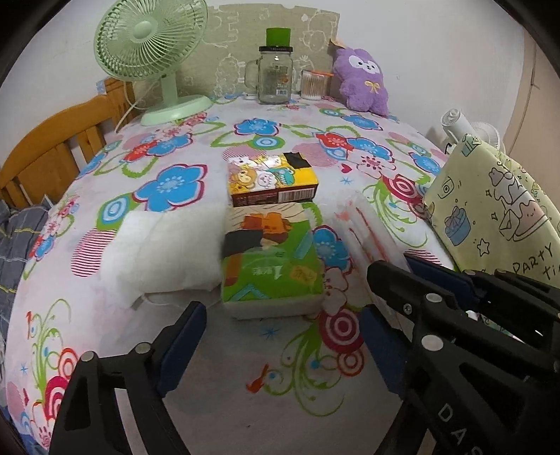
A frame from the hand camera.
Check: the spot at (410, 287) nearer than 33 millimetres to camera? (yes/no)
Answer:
No
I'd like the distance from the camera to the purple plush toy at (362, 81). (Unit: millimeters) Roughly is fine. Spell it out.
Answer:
Four hundred ten millimetres
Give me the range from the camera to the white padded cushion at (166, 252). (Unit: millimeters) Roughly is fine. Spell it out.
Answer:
One hundred fifteen millimetres
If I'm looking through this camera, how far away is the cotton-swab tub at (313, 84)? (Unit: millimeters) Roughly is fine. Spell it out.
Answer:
Four hundred fifty-three millimetres
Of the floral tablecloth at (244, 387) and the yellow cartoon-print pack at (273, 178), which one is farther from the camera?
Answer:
The yellow cartoon-print pack
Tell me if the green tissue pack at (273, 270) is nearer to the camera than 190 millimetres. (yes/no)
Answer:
Yes
